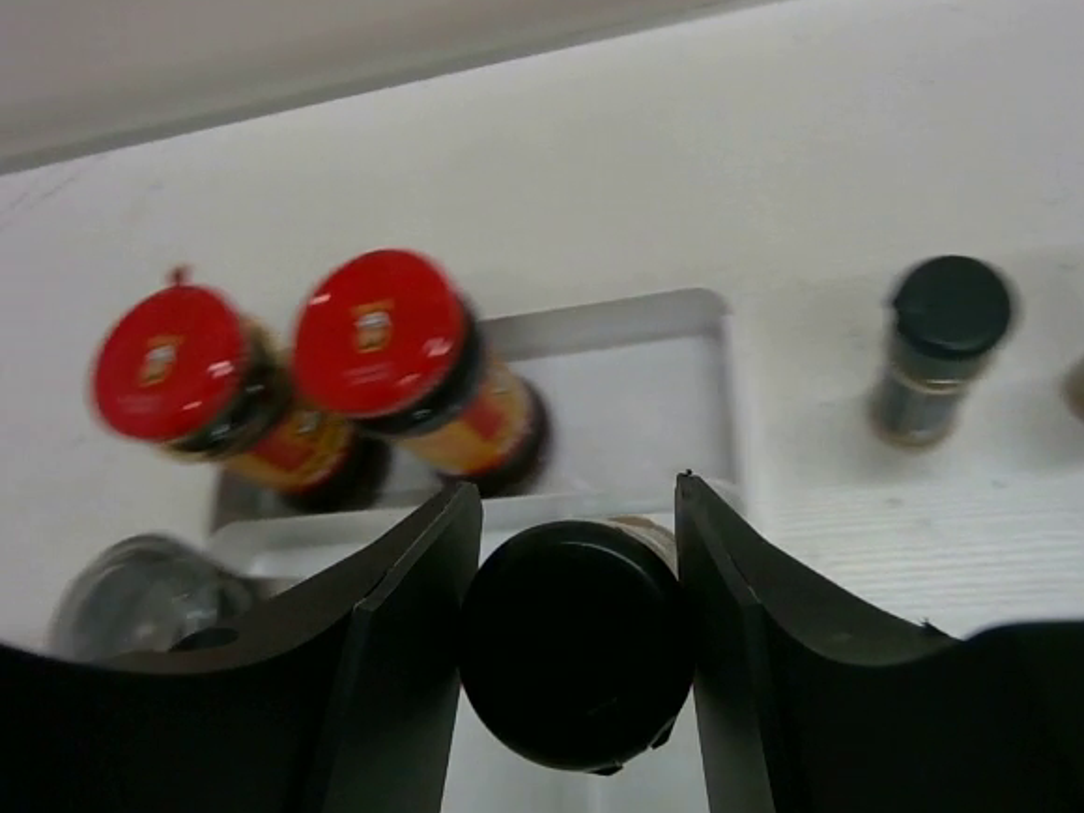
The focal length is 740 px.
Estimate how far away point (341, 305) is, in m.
0.268
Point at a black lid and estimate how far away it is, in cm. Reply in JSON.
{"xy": [574, 641], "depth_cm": 11.2}
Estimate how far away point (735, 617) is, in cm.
8.0
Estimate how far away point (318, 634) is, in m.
0.073
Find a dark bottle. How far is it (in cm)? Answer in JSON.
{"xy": [954, 305], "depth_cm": 25.1}
